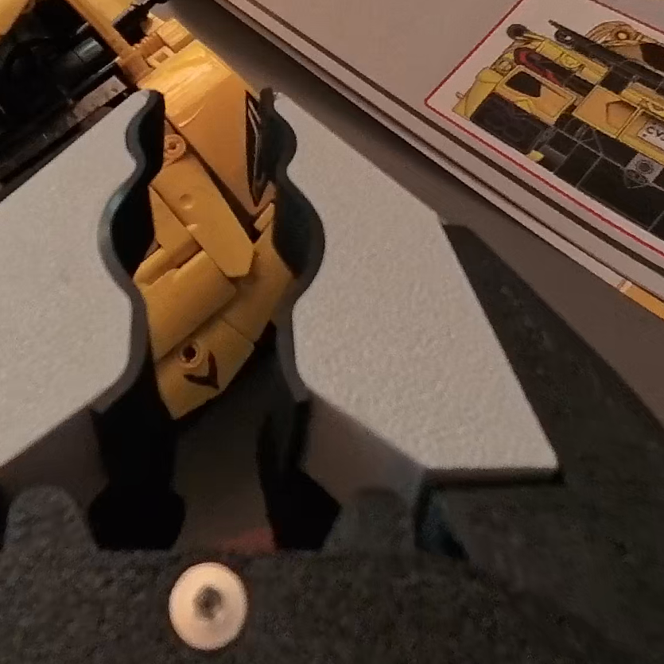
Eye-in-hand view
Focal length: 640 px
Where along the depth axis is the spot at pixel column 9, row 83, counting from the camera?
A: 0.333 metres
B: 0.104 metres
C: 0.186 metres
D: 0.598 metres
C
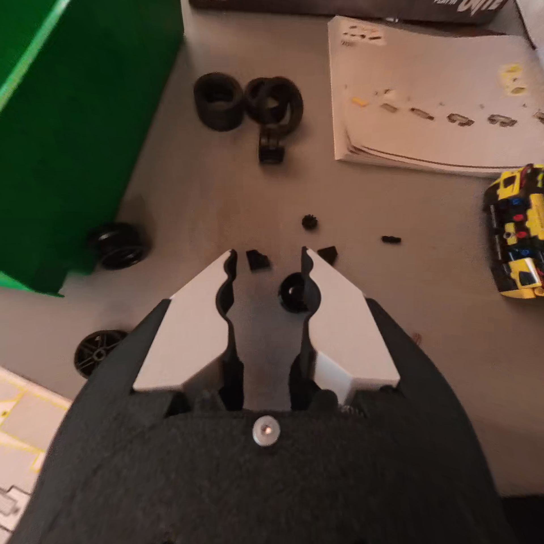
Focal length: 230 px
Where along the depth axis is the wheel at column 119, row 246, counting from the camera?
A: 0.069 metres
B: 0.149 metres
B
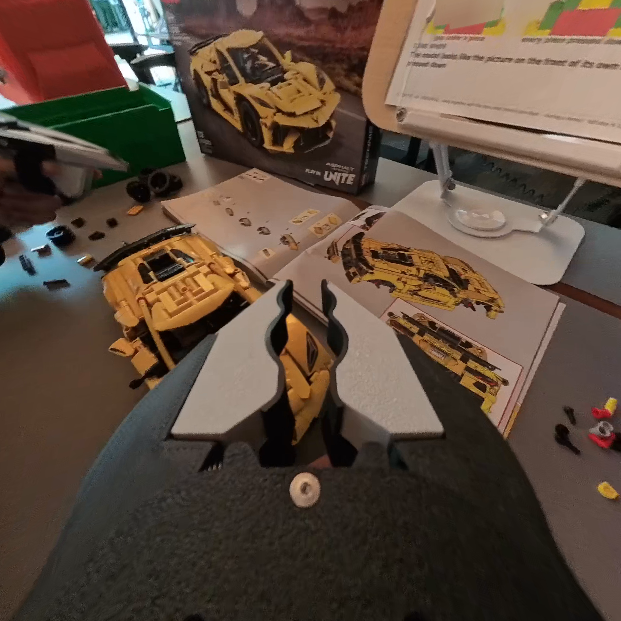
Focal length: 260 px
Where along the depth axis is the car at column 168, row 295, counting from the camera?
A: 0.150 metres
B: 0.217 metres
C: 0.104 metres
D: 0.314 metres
B
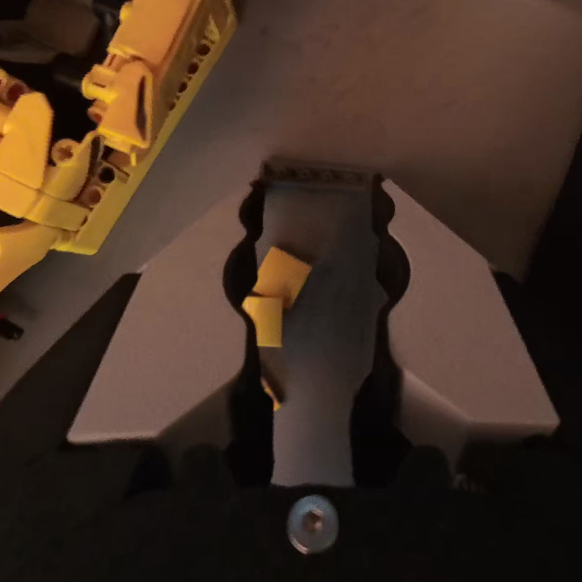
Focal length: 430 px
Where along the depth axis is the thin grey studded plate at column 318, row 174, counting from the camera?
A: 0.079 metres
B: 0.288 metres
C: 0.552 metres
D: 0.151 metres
D
